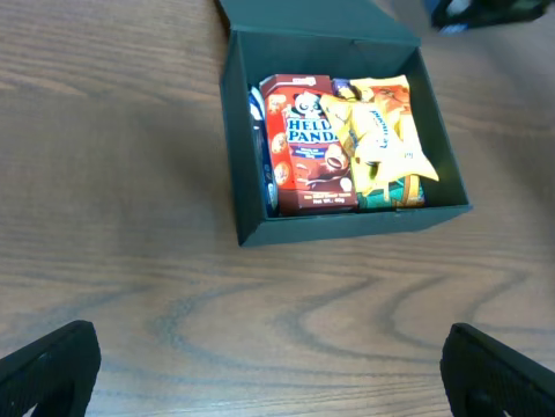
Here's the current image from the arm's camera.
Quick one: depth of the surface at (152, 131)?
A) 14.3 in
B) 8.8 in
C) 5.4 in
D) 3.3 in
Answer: A
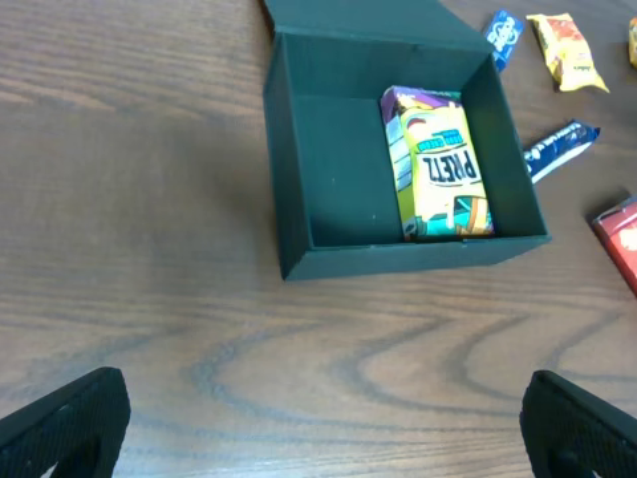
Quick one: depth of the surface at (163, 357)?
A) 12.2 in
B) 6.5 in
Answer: A
